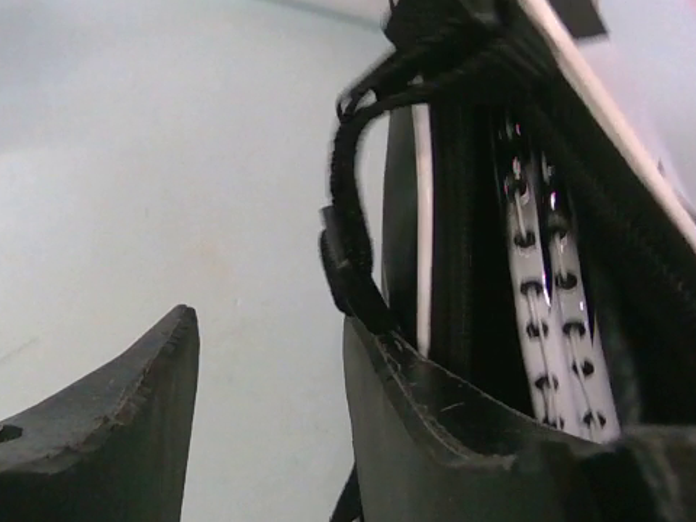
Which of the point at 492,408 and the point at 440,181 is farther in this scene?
the point at 440,181

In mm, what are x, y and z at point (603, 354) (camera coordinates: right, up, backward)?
(44, -16, -115)

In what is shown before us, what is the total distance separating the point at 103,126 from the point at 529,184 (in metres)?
0.286

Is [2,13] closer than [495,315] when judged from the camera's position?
No

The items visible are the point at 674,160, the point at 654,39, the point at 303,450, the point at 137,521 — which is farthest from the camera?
the point at 654,39

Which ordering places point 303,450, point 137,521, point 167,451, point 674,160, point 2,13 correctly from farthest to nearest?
point 674,160, point 2,13, point 303,450, point 167,451, point 137,521

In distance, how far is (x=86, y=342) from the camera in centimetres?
28.3

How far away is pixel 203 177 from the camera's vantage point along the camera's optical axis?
0.347 metres

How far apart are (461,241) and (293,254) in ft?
0.772

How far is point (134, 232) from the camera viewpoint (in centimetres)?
31.7

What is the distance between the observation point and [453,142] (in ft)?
0.386

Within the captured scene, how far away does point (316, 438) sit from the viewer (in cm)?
30.6

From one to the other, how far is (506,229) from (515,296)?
1.2 centimetres

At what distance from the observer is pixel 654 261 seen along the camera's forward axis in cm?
10.4

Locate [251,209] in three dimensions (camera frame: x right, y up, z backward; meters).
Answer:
(-0.055, 0.029, -0.349)

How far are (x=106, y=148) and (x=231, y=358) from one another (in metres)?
0.137

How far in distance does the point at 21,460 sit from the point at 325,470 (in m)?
0.254

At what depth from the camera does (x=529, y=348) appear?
0.383ft

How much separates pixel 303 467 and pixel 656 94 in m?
0.440

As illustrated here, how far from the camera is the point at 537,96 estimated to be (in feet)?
0.347

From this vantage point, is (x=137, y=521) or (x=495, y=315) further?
(x=495, y=315)

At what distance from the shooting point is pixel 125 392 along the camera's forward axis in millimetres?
89

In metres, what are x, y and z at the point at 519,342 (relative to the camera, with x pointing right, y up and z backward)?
(0.031, -0.015, -0.119)
